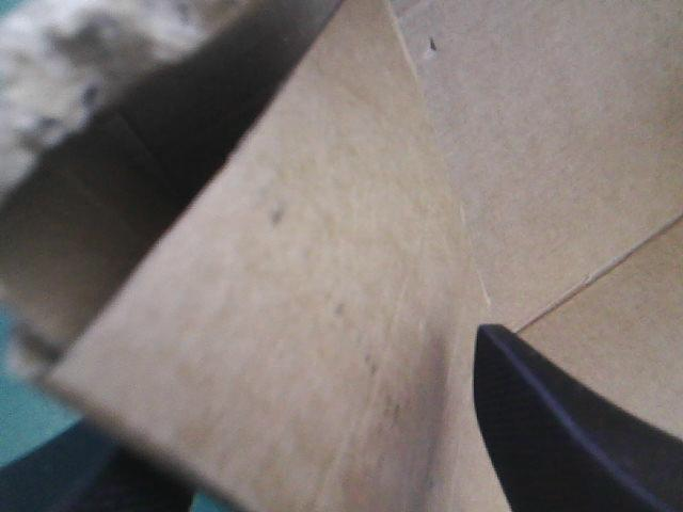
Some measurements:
Which is farther out, the spot at pixel 189,341 or the spot at pixel 673,341? Tell me briefly.
=> The spot at pixel 673,341 is more distant.
how far away is the spot at pixel 191,336 from the camera in this shot
Tell me briefly.
=> Somewhere near 6.4 centimetres.
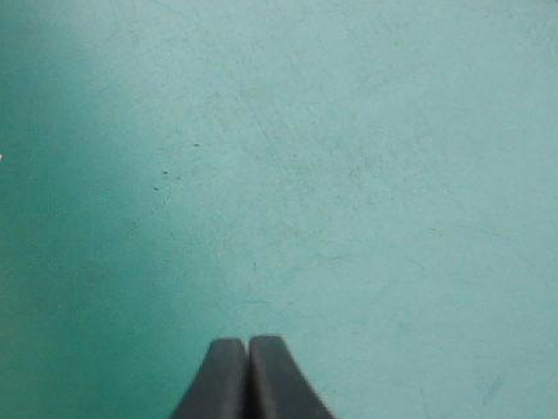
how far away is the spot at pixel 373,108 from the camera in this shot
Tell me briefly.
=> Somewhere near 45.4 centimetres.
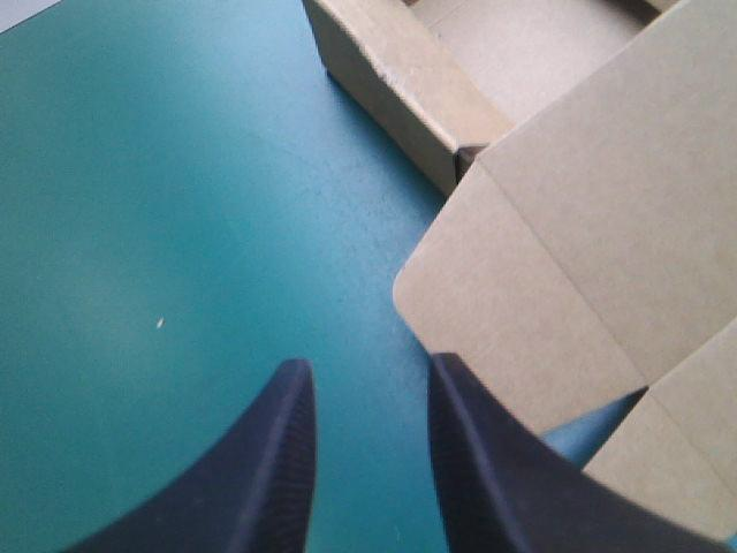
how far away is the spot at pixel 392,326 from the camera in this shot
Tell me briefly.
=> Somewhere near 42.7 centimetres.
